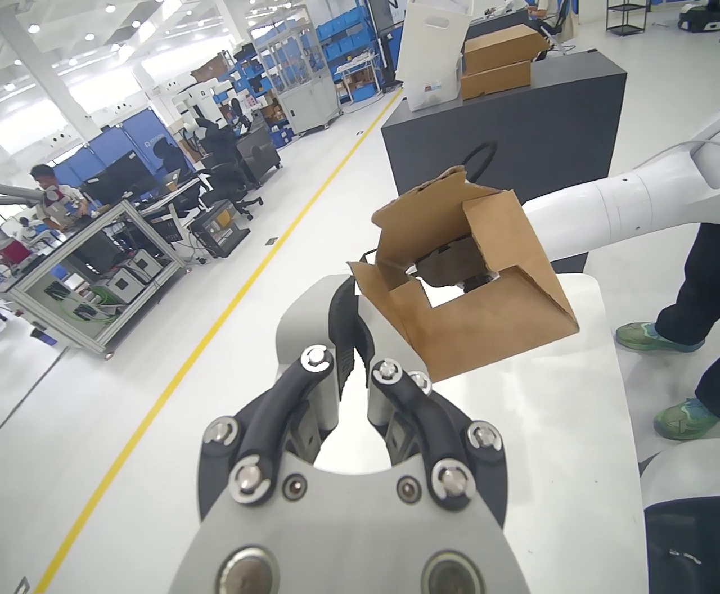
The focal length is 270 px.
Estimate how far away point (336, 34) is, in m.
5.404
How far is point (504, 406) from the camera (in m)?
0.440
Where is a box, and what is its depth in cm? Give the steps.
Location: (516, 75)
Edge pixels: (460, 88), (530, 72)
Size in pixels = √((530 - 460)² + (88 - 72)²) = 72 px
Physical size ≈ 20.8 cm
Distance from the camera = focal length × physical size / size in pixels = 270 × 20.8 / 72 = 78.0 cm
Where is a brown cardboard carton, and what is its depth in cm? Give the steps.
Location: (513, 44)
Edge pixels: (464, 56), (544, 38)
Size in pixels = √((544 - 464)² + (56 - 38)²) = 82 px
Physical size ≈ 22.7 cm
Distance from the camera = focal length × physical size / size in pixels = 270 × 22.7 / 82 = 74.7 cm
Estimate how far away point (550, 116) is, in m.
0.772
